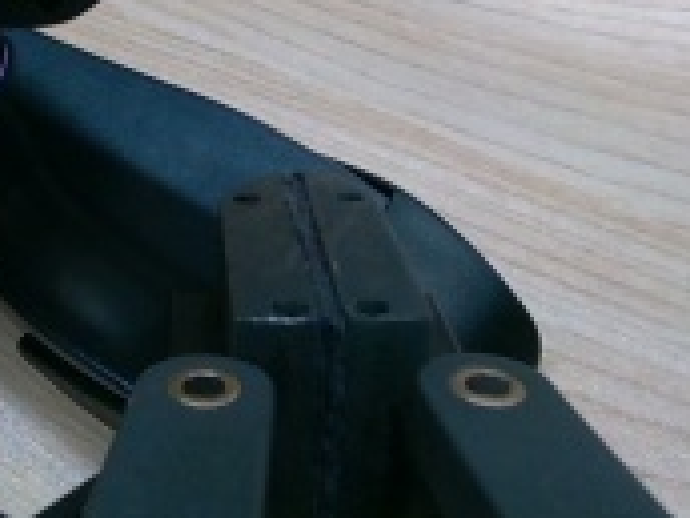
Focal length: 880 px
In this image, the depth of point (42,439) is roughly 4.9 inches.
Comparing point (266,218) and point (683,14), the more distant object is point (683,14).
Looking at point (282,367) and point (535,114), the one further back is point (535,114).
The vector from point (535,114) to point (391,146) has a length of 1.0 inches.
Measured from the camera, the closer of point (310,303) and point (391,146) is point (310,303).
